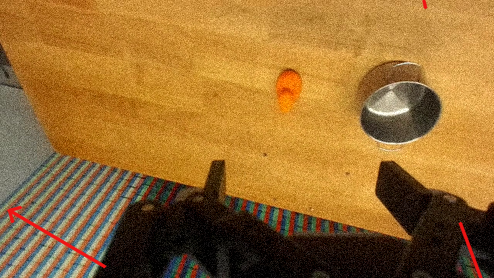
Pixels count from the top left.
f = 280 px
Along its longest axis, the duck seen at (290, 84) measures 2.5 inches.
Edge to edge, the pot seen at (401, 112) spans 4.0 inches.
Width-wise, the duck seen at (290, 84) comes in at 1.5 inches.
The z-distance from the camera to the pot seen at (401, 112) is 16.7 inches.
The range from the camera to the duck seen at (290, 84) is 16.5 inches.
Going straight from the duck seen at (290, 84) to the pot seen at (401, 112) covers 6.8 inches.
